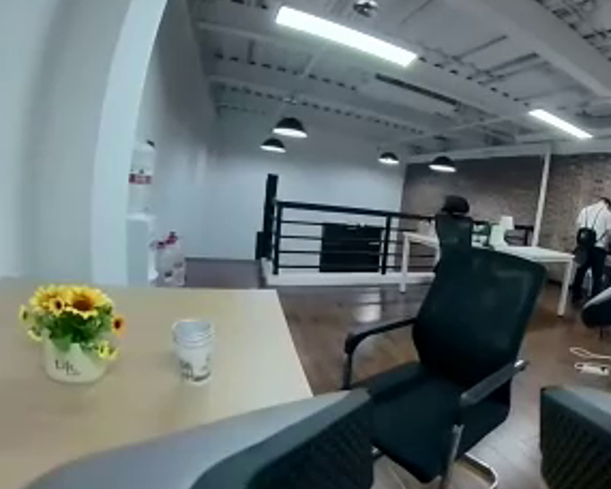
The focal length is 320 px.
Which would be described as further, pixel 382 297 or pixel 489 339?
pixel 382 297

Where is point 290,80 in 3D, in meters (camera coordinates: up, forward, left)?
(2.508, 4.895, 0.359)

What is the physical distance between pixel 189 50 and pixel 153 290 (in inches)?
138.74

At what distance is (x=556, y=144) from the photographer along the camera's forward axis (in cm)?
382.1

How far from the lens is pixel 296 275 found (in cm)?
394.1

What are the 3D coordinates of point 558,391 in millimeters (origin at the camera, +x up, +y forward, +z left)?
(-45, 69, -67)

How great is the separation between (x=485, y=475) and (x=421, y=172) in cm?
502.2

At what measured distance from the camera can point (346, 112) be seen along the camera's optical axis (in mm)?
5179

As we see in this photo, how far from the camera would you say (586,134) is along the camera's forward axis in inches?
113.22

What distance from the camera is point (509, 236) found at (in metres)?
4.18

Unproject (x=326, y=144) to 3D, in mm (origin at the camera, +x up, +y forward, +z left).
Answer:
(1626, 5295, -292)

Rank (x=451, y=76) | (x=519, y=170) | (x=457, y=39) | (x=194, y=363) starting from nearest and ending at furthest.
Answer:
(x=194, y=363), (x=457, y=39), (x=451, y=76), (x=519, y=170)

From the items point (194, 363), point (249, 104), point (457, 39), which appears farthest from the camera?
point (249, 104)

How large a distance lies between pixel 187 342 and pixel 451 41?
11.933 feet

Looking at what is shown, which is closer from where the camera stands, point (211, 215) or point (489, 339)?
point (489, 339)

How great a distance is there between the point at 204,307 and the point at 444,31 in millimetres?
3275

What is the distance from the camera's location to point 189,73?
3.92 metres

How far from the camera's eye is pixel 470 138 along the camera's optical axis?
463.7cm

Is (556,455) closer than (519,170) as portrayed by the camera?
Yes

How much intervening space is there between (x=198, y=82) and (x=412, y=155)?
11.249 feet

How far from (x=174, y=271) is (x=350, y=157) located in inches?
124.87

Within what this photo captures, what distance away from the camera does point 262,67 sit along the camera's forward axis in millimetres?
4862

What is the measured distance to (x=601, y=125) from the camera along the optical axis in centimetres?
302.2
